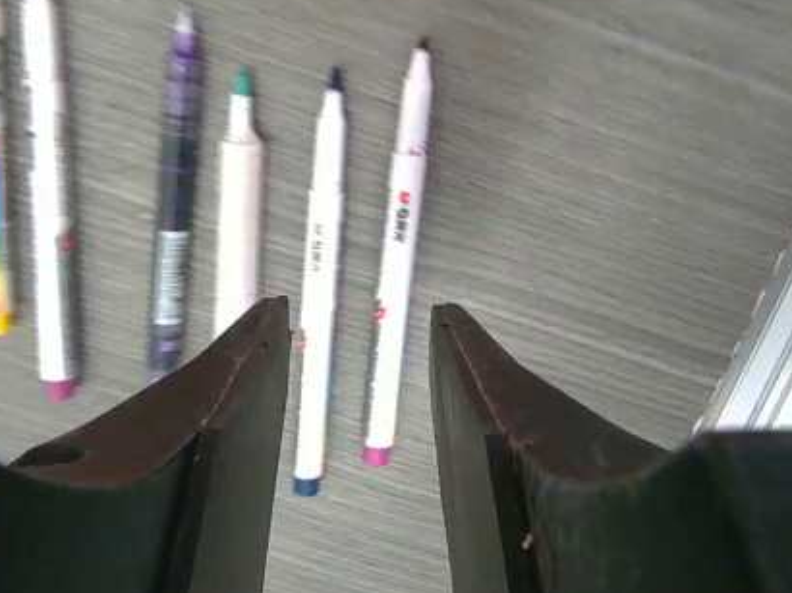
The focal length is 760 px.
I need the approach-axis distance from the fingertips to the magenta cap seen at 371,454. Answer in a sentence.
Depth-wise, along the approach, the magenta cap seen at 371,454 lies in front of the fingers by 1.8 cm.
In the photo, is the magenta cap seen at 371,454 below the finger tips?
Yes.
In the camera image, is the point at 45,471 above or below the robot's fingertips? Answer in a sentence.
The point at 45,471 appears below the robot's fingertips in the camera image.
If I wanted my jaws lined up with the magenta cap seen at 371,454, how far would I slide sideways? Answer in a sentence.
The left/right gap between the gripper fingers and the magenta cap seen at 371,454 measures 0.3 cm right.
